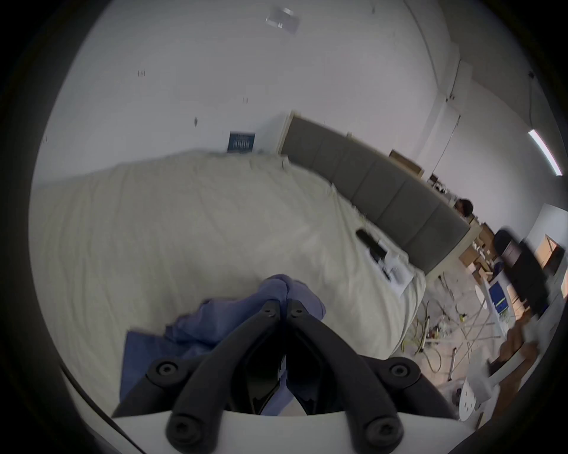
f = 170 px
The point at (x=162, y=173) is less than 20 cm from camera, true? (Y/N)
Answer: N
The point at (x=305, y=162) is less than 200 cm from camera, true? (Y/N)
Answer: Y
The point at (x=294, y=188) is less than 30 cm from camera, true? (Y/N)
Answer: N
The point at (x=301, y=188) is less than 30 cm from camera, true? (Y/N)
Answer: N
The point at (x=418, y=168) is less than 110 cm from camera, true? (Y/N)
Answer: N
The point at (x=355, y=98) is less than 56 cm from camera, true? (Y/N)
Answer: N
